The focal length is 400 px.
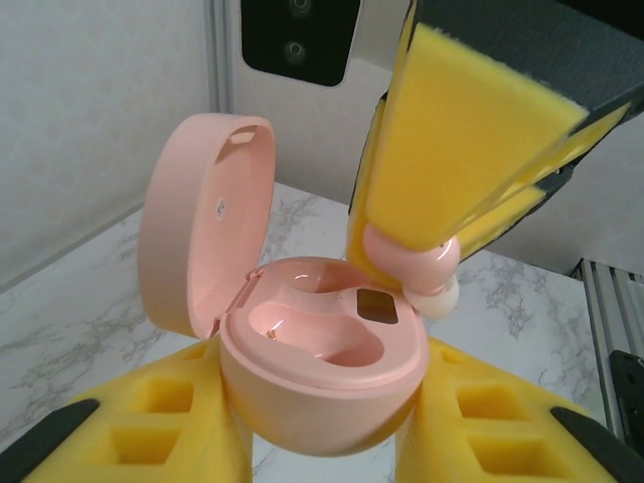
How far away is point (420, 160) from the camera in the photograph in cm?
7.2

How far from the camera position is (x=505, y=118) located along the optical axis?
67 mm

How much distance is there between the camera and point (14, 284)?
1.656 feet

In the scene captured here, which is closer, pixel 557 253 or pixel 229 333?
pixel 229 333

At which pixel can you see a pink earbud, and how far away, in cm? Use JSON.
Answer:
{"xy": [413, 267], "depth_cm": 8.0}

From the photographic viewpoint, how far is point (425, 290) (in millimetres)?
85

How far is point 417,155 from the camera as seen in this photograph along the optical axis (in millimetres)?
73

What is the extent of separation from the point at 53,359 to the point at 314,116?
1.863ft

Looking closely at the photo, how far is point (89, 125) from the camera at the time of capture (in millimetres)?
557

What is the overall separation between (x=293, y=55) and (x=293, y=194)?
23.85 inches

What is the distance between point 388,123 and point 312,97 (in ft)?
2.322

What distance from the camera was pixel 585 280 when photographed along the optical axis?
638 millimetres

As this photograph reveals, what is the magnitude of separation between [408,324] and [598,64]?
0.060 m

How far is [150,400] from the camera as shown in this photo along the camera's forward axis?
76 millimetres

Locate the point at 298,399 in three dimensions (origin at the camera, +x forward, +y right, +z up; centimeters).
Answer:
(6.6, -0.3, -2.7)

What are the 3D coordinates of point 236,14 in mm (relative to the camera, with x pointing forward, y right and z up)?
(712, -149, 412)

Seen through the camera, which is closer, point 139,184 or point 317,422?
point 317,422

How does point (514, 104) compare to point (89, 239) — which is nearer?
point (514, 104)

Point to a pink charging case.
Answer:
[322,352]
